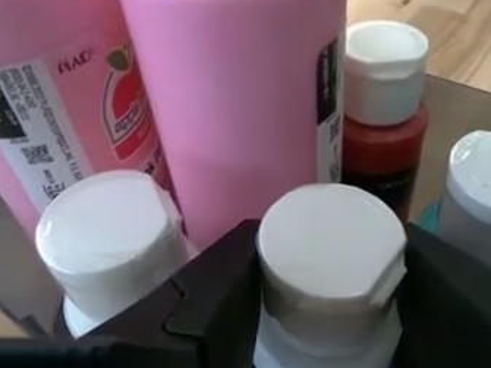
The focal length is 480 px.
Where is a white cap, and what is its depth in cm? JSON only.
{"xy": [386, 44], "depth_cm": 13.5}
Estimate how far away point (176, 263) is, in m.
0.097
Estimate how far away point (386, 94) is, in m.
0.134
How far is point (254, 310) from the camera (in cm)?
9.3
